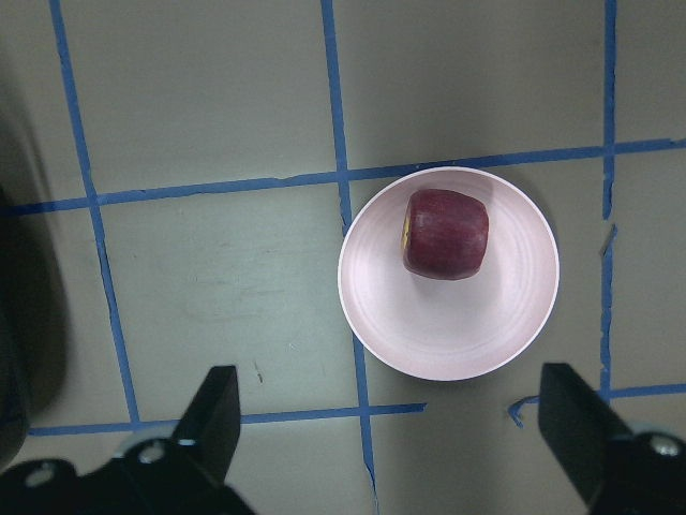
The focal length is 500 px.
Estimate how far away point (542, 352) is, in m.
0.49
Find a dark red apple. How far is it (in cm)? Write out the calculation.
Location: (446, 222)
Opposite edges: (438, 278), (452, 191)
Span in the image = √((452 − 438)² + (278 − 191)²) = 88 px
Actual span ≈ 7.1 cm
Depth = focal length × actual span ÷ span in the image = 500 × 7.1 ÷ 88 = 40.3 cm
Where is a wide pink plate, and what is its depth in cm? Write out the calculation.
Location: (430, 327)
Opposite edges: (339, 274), (558, 274)
Span in the image = 558 − 339 = 219 px
Actual span ≈ 19.6 cm
Depth = focal length × actual span ÷ span in the image = 500 × 19.6 ÷ 219 = 44.7 cm
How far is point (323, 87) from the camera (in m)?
0.45
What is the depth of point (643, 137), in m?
0.44
